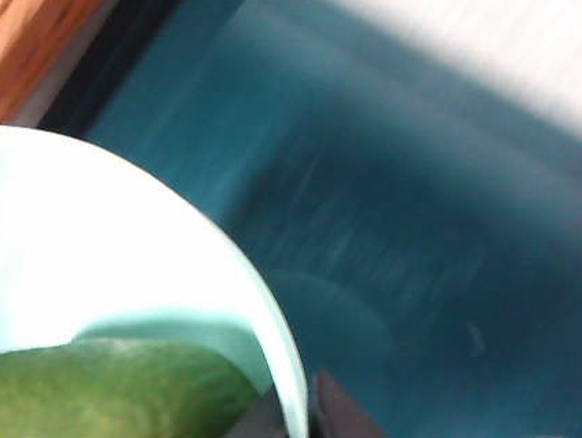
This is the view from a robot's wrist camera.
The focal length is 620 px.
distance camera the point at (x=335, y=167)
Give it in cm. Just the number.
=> 24.0
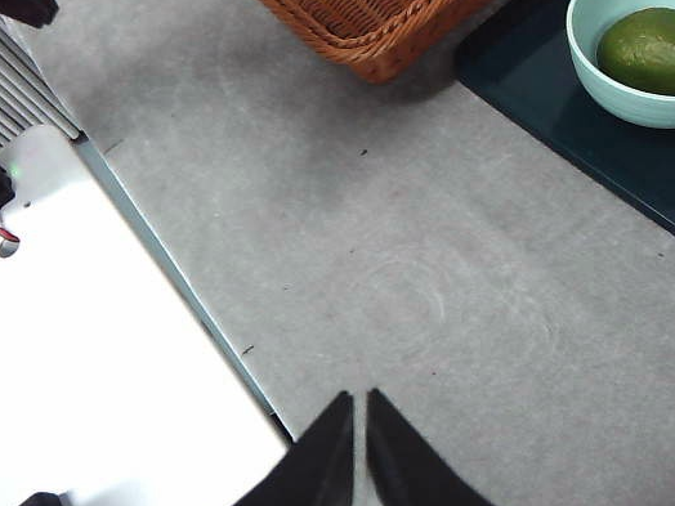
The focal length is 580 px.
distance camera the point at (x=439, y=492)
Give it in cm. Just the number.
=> 8.0
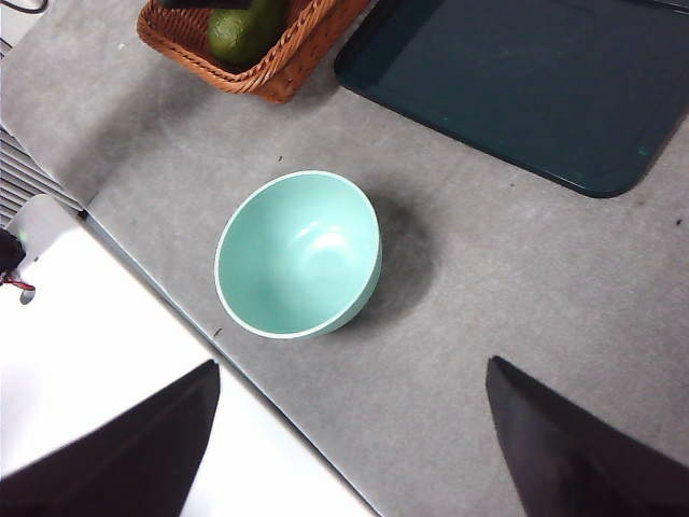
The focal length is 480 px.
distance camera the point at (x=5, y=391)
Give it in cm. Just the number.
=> 44.1
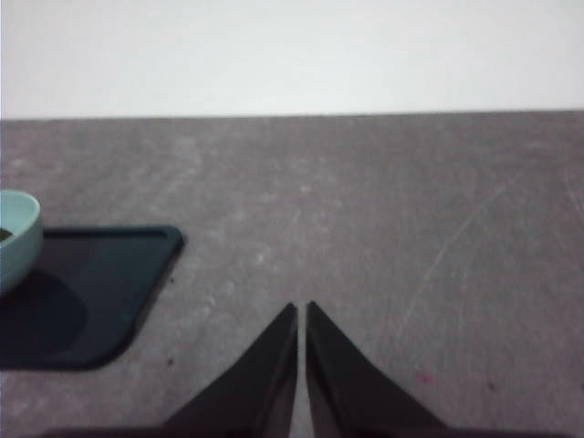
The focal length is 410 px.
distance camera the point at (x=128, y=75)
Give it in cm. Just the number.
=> 68.3
